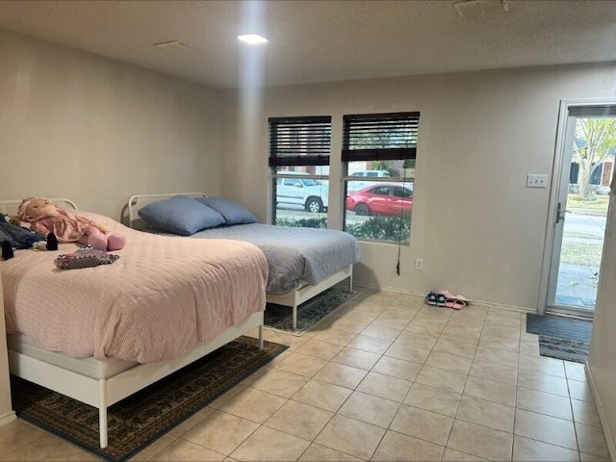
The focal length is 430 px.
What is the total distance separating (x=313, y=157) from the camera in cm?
472

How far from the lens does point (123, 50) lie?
3430 millimetres

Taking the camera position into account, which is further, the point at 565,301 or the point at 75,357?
the point at 565,301

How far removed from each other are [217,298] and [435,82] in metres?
3.00

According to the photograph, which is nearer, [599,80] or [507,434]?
[507,434]

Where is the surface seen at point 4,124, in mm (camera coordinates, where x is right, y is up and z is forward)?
(-2161, 757, 3029)

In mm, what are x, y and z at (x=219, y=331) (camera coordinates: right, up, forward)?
(-497, -568, 2404)

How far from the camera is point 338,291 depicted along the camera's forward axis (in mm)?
4438

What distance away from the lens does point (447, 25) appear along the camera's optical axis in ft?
8.77

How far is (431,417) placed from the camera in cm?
224

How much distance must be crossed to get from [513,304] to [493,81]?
6.76 ft

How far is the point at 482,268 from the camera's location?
4.07 metres

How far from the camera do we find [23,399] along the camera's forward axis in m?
2.27

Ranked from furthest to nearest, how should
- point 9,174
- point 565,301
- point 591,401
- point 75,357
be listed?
point 565,301 > point 9,174 > point 591,401 > point 75,357

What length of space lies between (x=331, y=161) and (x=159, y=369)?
3.04 m

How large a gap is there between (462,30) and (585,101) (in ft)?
5.06

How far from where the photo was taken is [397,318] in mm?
3717

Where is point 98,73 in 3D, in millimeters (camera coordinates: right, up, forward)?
(-1789, 1345, 3639)

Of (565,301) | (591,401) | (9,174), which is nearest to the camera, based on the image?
(591,401)

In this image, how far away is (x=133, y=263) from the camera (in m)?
2.29

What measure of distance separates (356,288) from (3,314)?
325 cm

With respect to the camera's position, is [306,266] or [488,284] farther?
[488,284]

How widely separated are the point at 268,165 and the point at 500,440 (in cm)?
367
